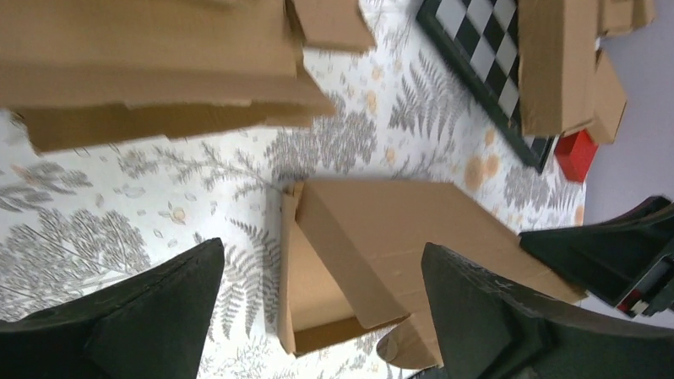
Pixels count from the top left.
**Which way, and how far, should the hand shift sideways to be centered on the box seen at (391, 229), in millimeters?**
50 millimeters right

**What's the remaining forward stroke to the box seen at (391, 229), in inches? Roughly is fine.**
3 inches

